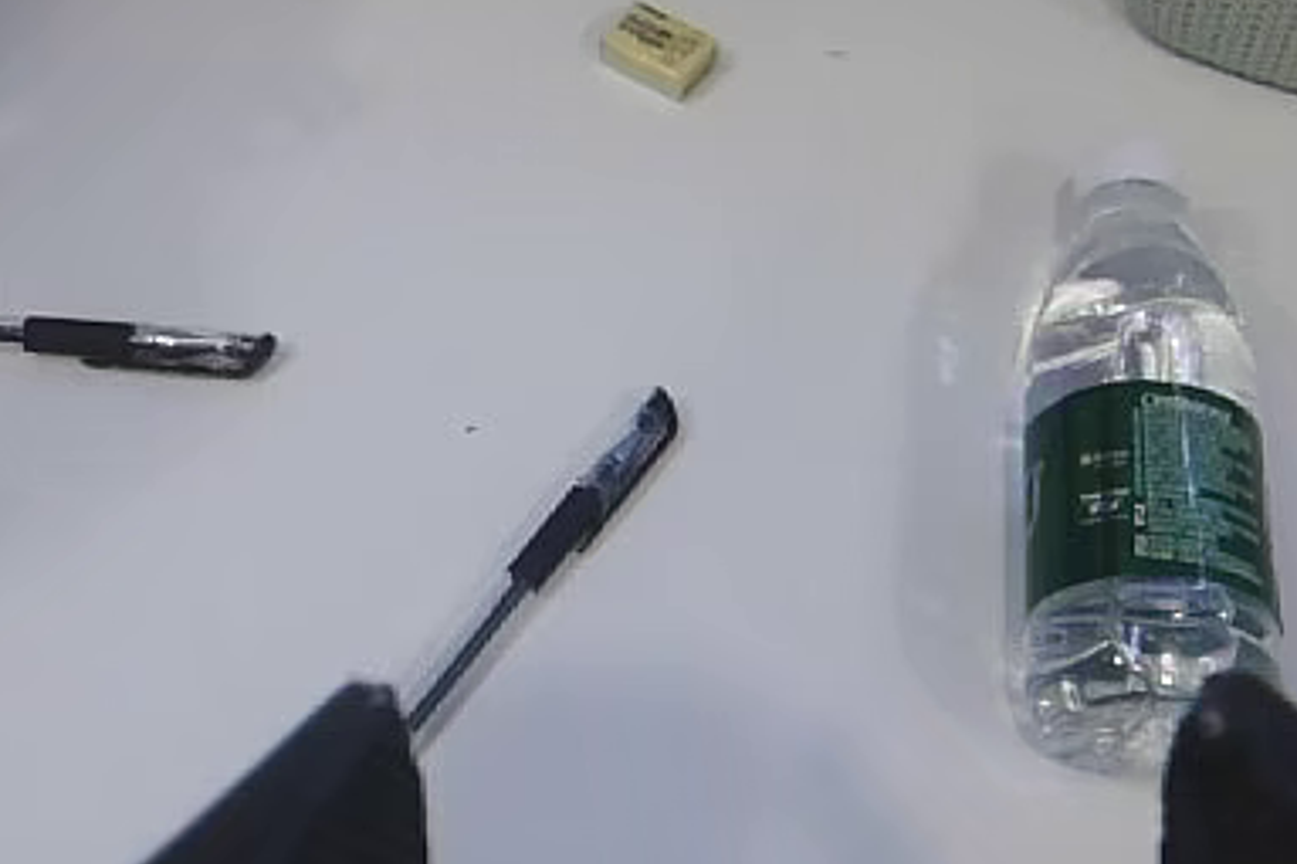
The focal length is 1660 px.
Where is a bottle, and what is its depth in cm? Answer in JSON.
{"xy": [1146, 516], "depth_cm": 38.7}
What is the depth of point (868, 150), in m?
0.523
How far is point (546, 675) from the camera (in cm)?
42.4
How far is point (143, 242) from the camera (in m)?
0.495
